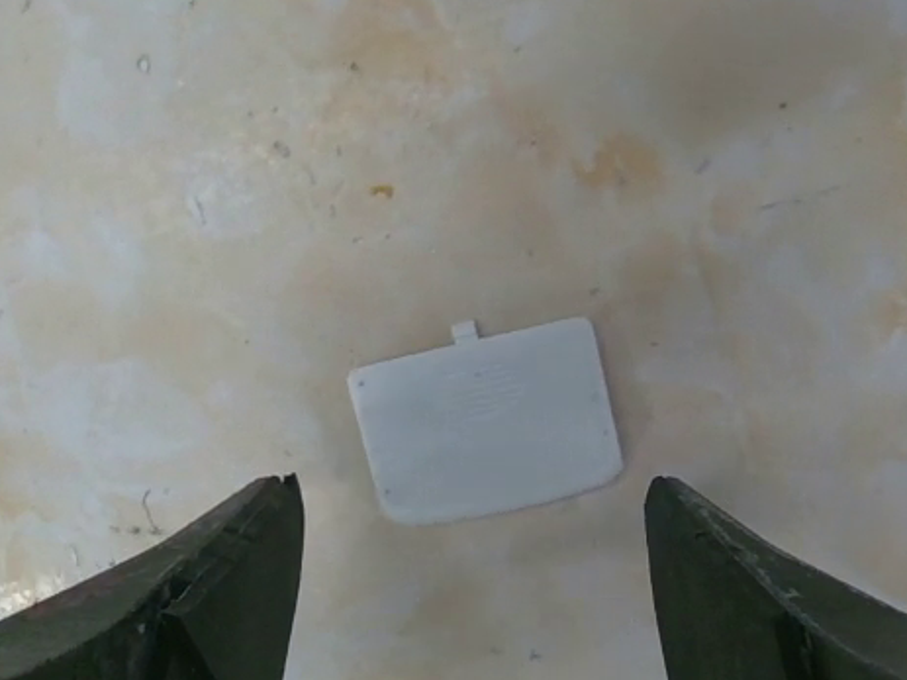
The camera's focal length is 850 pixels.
Along the approach vector, what's the offset from the TCP to the small white battery cover @ x=484, y=418?
[a] 0.053 metres
[b] 0.024 metres
-> b
Left/right offset of the small white battery cover @ x=484, y=418 with respect to the end effector in m?
-> 0.003 metres to the right
